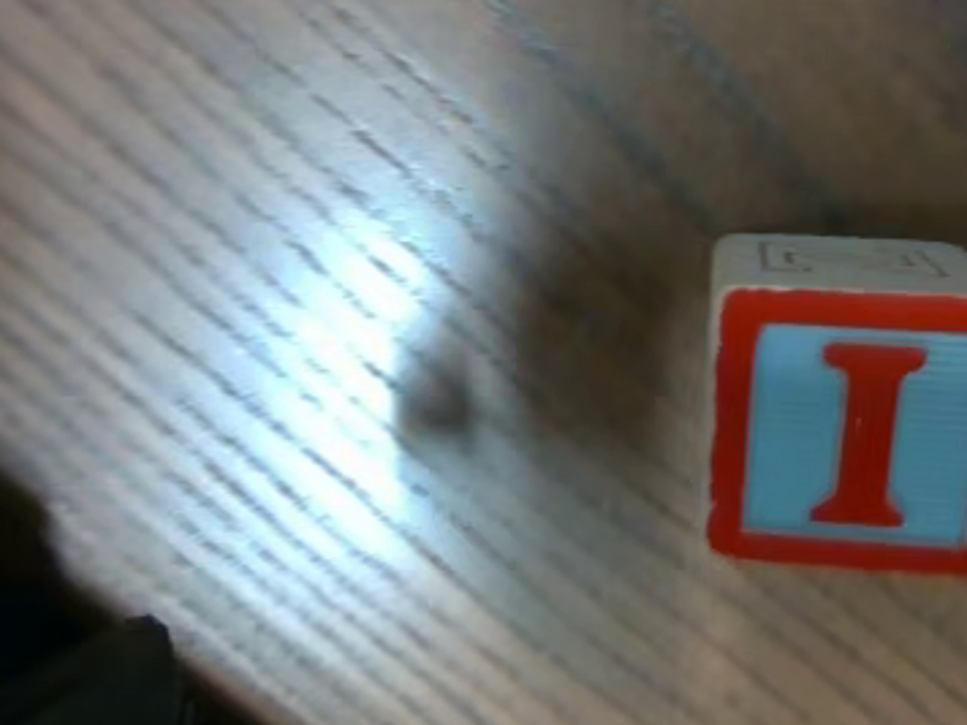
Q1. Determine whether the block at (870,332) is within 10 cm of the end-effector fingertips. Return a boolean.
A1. true

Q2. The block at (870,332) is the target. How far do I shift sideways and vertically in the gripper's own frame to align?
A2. right: 2.6 cm / up: 3.9 cm

